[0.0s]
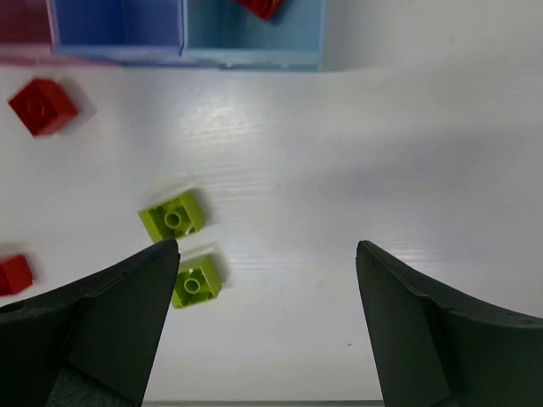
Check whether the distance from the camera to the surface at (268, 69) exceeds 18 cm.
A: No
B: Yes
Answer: B: Yes
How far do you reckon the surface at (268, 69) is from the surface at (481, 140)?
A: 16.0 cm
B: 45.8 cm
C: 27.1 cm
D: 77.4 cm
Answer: A: 16.0 cm
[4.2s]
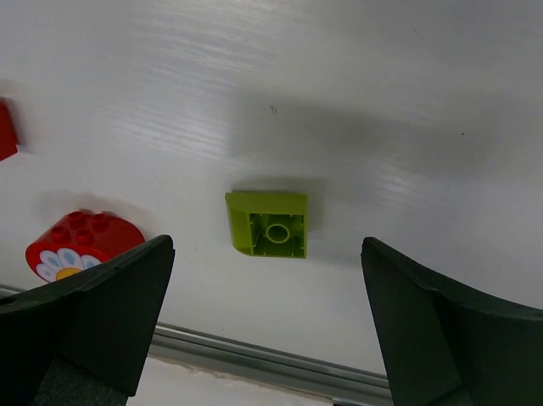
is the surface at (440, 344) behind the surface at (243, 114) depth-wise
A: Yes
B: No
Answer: B: No
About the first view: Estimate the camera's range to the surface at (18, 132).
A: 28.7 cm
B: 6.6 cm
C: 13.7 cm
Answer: A: 28.7 cm
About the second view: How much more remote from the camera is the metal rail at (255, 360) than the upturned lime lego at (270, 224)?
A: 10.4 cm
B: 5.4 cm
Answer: A: 10.4 cm
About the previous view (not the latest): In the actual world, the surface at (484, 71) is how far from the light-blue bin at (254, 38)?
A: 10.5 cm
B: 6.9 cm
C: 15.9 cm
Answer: C: 15.9 cm
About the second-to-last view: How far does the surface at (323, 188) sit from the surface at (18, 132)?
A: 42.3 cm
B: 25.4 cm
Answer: B: 25.4 cm
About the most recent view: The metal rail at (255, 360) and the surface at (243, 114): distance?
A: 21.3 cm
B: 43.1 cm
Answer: A: 21.3 cm
